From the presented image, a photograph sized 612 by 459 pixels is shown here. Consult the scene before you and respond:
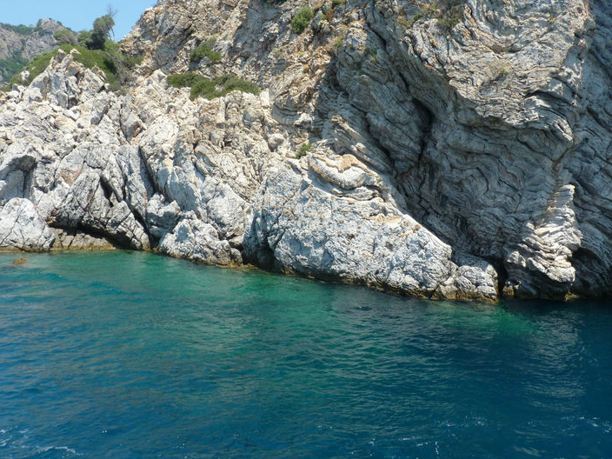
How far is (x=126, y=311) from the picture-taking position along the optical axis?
2283 centimetres

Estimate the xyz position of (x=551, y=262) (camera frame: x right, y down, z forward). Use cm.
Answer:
(1301, 177, 2351)

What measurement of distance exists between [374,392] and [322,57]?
26.8 meters

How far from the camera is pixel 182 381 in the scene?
1596 cm

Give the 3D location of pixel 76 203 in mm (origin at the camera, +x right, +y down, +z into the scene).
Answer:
(-17692, -2044, 36861)

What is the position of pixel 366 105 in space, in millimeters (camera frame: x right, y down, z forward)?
(4026, -8231, 29857)

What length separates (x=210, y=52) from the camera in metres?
44.4

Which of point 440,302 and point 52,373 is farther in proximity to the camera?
point 440,302

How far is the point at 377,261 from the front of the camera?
2687cm

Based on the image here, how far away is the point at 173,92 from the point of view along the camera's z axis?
43276 millimetres

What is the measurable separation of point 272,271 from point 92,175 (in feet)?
57.4

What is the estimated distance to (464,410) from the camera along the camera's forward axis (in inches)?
540

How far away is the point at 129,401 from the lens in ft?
48.2

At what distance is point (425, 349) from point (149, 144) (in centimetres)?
2921

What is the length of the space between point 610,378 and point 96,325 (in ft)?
67.2

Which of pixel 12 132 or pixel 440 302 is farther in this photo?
pixel 12 132

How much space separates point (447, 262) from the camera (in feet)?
84.2

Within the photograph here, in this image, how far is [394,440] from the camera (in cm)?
1243

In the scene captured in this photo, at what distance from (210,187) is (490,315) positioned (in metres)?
21.5

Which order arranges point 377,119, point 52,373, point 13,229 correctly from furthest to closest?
point 13,229, point 377,119, point 52,373

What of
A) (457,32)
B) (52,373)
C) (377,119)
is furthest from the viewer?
(377,119)

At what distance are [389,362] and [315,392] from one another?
340 centimetres

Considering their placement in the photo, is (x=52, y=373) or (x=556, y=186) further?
(x=556, y=186)
